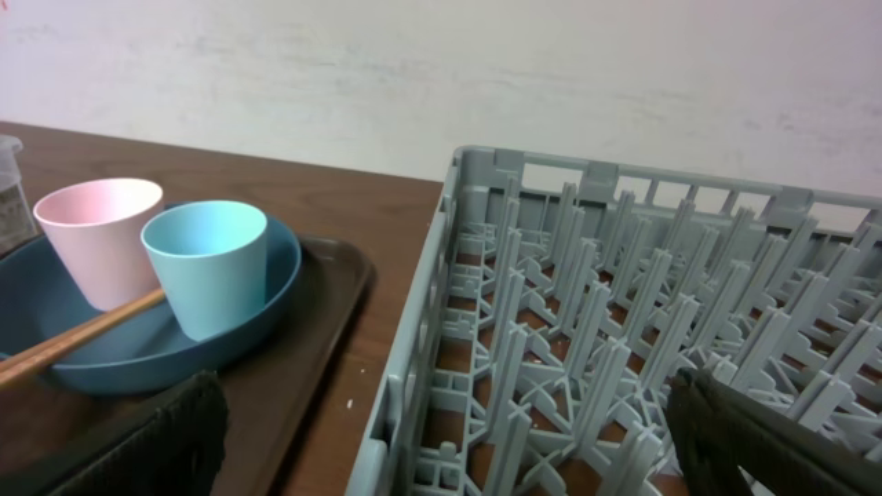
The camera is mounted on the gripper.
What's the left-right separation from the fingertips to the chopstick at 37,357? Answer: 20.7 cm left
If you want to line up with the pink cup at 120,204, is it a left or a right move? Answer: left
how far do I still have to push forward to be even with the pink cup at 120,204 Answer: 24.9 cm
Is the brown tray at 270,380 left or right of the gripper, and by how much? Answer: 11.4 cm left
